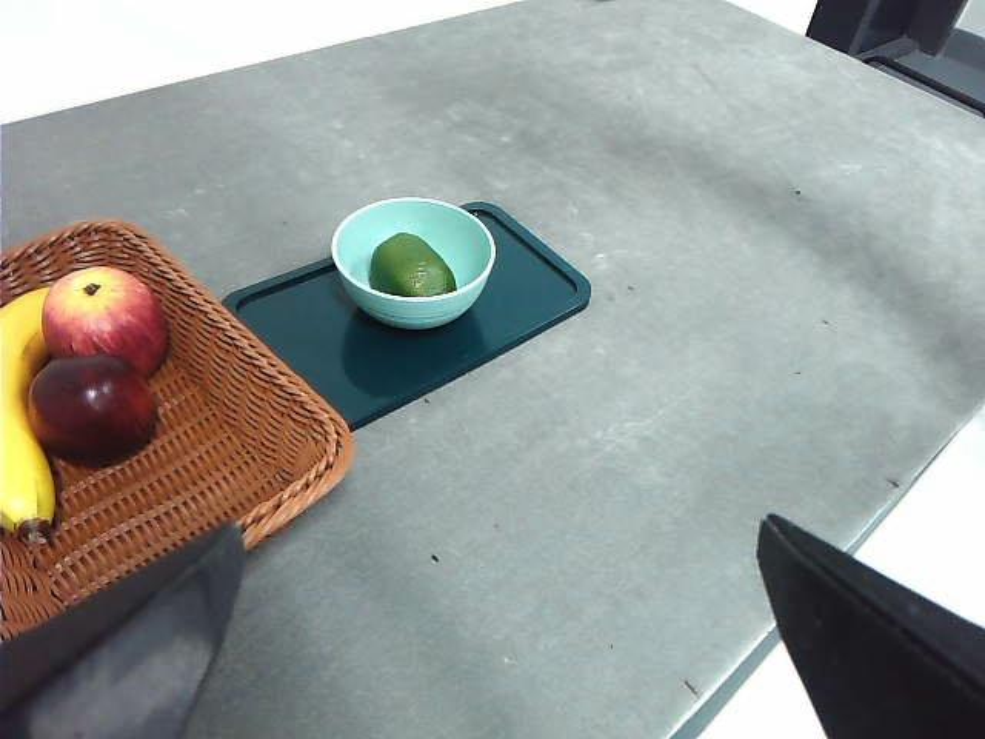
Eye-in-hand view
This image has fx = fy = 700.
- How wide does the dark-green avocado measure? In centimeters, please. Just the number.
= 5.9
- Give me the depth of the dark-green avocado. In centimeters, please. Just the number.
= 52.9
